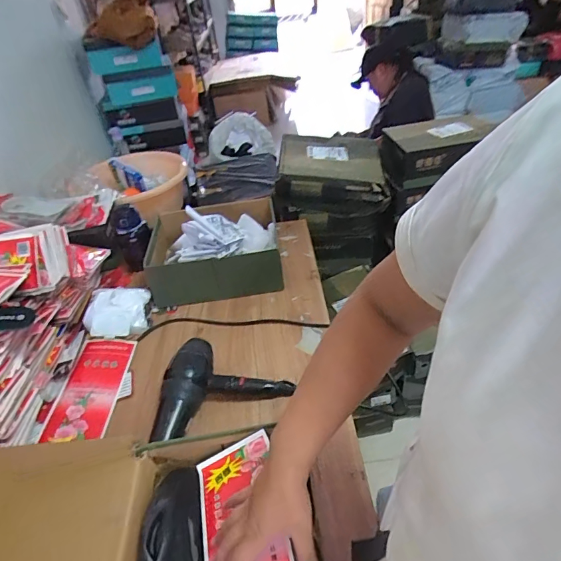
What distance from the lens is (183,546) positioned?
0.528m

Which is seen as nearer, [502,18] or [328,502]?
[328,502]

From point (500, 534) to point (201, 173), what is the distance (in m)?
1.785

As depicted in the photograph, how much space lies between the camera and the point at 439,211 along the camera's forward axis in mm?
306

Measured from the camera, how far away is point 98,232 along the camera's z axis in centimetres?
111.7

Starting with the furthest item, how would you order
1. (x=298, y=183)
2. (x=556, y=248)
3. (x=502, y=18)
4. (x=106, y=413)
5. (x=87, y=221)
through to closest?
(x=502, y=18), (x=298, y=183), (x=87, y=221), (x=106, y=413), (x=556, y=248)

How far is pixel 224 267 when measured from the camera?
97.5cm

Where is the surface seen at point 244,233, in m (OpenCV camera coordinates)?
(-0.087, -0.112, 0.989)

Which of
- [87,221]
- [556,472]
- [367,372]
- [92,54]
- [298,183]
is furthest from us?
[92,54]

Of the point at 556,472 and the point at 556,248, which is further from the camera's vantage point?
the point at 556,248

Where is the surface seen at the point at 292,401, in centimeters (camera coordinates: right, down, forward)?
(1.4, 13.6, 46.4)

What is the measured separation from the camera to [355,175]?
127.9 centimetres

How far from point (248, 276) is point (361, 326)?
585 mm

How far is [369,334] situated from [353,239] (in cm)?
100.9

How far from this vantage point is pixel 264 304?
1.000 metres

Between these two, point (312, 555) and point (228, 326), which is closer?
point (312, 555)

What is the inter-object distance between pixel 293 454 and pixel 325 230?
3.201 ft

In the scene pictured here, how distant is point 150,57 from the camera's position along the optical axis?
1902 millimetres

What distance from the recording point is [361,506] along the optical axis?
0.638 metres

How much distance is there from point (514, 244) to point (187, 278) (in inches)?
32.68

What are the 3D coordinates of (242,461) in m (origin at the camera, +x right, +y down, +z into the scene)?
(-0.055, 0.259, 0.593)

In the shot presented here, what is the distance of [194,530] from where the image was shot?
55.4cm

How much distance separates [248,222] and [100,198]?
19.68 inches
